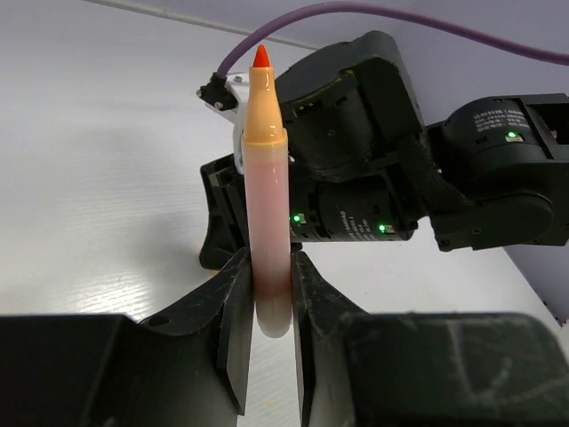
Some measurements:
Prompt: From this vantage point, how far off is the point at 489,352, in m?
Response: About 0.032 m

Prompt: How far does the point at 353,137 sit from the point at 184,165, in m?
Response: About 0.270 m

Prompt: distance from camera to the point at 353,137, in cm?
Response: About 17.3 cm

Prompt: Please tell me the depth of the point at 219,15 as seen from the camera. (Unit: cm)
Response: About 61.8 cm

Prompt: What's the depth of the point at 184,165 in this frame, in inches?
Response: About 15.6 in

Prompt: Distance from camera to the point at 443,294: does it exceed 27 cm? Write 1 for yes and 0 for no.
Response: 1

